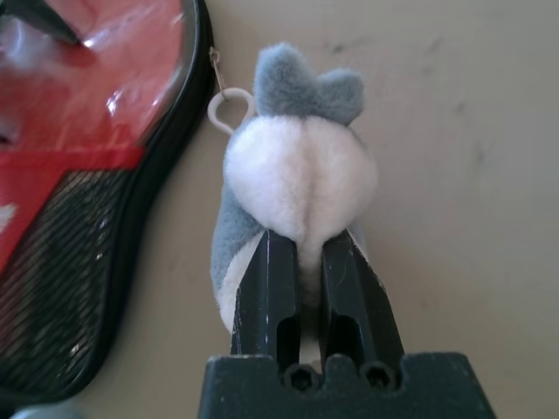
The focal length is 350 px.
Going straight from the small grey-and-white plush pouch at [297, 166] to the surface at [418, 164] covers 0.093 m.
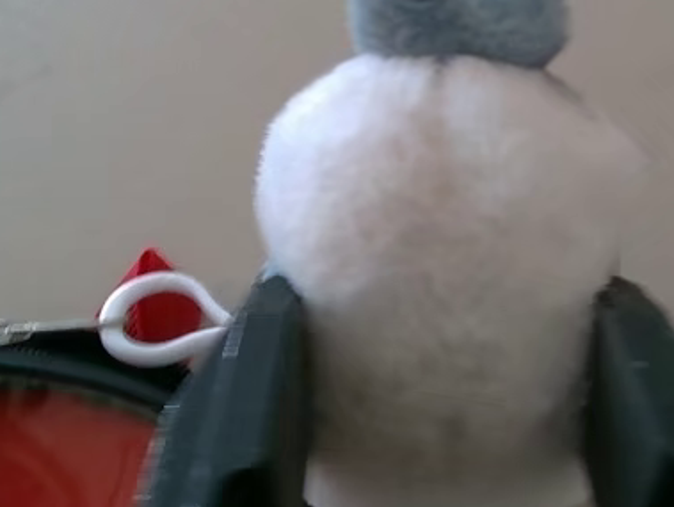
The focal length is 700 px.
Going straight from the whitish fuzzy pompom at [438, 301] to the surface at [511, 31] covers 0.047 m.
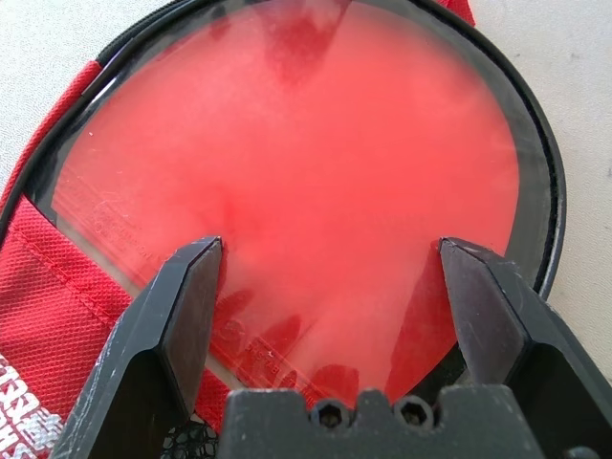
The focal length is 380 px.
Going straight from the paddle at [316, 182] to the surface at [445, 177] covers 0.049 m.
